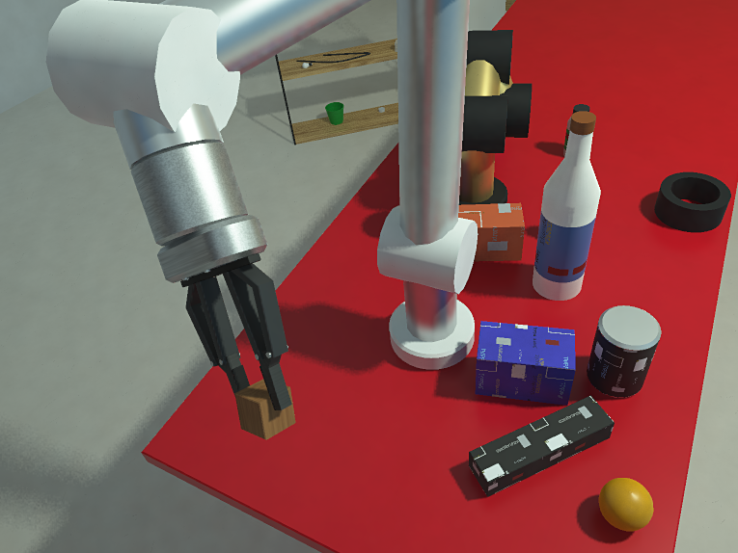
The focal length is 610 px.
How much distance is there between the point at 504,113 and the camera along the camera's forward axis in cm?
96.8

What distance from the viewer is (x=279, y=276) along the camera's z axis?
2.106 m

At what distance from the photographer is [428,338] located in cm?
87.4

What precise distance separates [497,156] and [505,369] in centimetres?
59.4

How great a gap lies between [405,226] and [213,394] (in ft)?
1.270

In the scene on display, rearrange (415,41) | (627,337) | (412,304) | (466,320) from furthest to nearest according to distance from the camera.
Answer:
(466,320)
(412,304)
(627,337)
(415,41)

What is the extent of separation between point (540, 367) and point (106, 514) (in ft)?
4.161

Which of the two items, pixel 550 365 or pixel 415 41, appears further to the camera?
pixel 550 365

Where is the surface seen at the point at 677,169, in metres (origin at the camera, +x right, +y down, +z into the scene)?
(0.588, -0.205, 1.162)

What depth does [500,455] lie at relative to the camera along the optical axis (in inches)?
29.09

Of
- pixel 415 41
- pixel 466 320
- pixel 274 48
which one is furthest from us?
pixel 466 320

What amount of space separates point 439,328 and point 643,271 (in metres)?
0.374

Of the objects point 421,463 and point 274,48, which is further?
point 421,463

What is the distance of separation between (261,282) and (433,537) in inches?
17.11

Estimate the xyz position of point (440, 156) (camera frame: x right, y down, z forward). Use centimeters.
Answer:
(8.0, -13.5, 68.1)

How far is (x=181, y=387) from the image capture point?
1804 millimetres

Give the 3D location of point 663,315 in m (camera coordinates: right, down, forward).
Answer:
(0.441, 0.059, 0.914)

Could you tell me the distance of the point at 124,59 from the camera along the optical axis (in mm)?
418

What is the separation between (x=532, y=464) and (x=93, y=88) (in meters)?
0.614

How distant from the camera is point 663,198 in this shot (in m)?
1.042

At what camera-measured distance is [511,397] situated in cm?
83.4

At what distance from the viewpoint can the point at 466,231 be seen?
2.462ft
